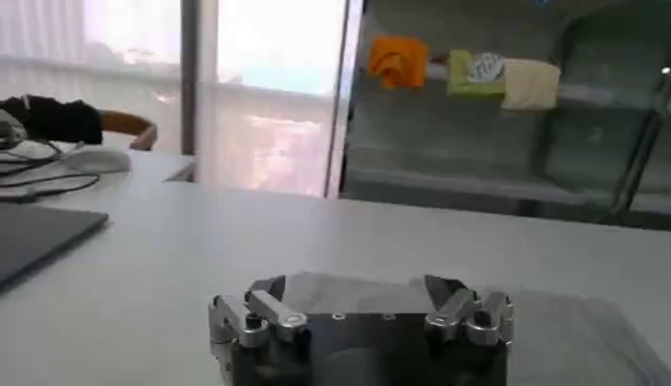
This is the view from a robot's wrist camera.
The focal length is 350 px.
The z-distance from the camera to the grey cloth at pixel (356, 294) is 32.8 cm.
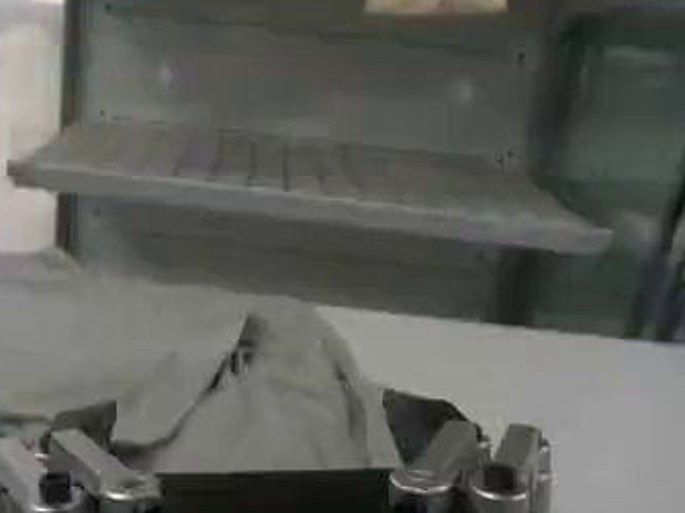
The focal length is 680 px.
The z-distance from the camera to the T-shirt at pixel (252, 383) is 36.6 cm.
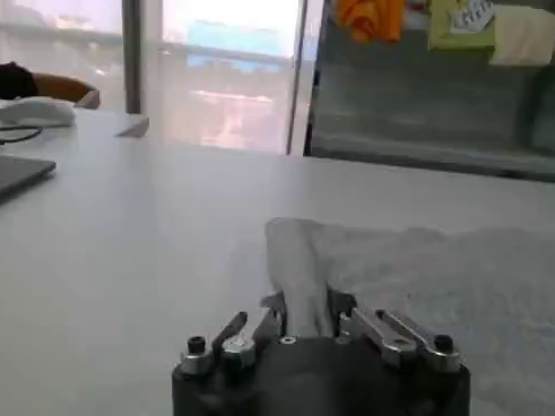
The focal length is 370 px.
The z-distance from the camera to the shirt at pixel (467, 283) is 26.8 cm.
